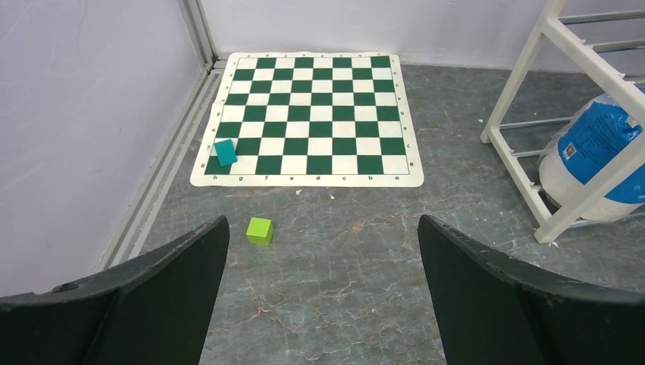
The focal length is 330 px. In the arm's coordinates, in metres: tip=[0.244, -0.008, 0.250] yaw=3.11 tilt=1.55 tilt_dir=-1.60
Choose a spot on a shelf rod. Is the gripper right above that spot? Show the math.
Shelf rod: at (617, 15)
Going straight down, the gripper lands at: (330, 347)
Offset right in the image ≈ 0.317 m
Offset up in the image ≈ 0.284 m
Image right, in the arm's axes = (cos(yaw), sin(yaw)) = (cos(3.11), sin(3.11)) = (-1.000, 0.032)
Image up, in the arm's axes = (-sin(yaw), cos(yaw)) = (-0.032, -1.000)
Move = offset right * image right + offset up * image up = 0.317 * (-1.000, 0.032) + 0.284 * (-0.032, -1.000) = (-0.326, -0.274) m
New position = tip + move = (0.244, -0.008) + (-0.326, -0.274) = (-0.082, -0.282) m
Length of the move = sqrt((-0.326)^2 + (-0.274)^2) = 0.426 m
Lined up (within 0.02 m)? 0.426 >= 0.02, so no
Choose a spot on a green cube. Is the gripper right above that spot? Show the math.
Green cube: at (261, 226)
Going straight down, the gripper lands at: (330, 347)
Offset right in the image ≈ -0.081 m
Offset up in the image ≈ 0.130 m
Image right, in the arm's axes = (cos(yaw), sin(yaw)) = (cos(3.11), sin(3.11)) = (-1.000, 0.032)
Image up, in the arm's axes = (-sin(yaw), cos(yaw)) = (-0.032, -1.000)
Move = offset right * image right + offset up * image up = -0.081 * (-1.000, 0.032) + 0.130 * (-0.032, -1.000) = (0.077, -0.133) m
New position = tip + move = (0.244, -0.008) + (0.077, -0.133) = (0.321, -0.141) m
Length of the move = sqrt(0.077^2 + (-0.133)^2) = 0.154 m
Lined up (within 0.02 m)? 0.154 >= 0.02, so no
